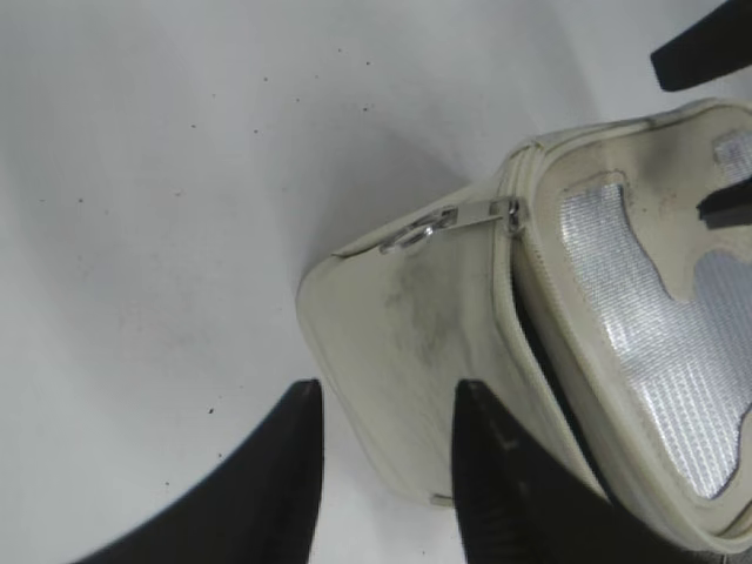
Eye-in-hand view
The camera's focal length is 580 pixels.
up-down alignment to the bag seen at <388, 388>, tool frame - down 5 cm
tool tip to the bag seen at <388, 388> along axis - 10 cm
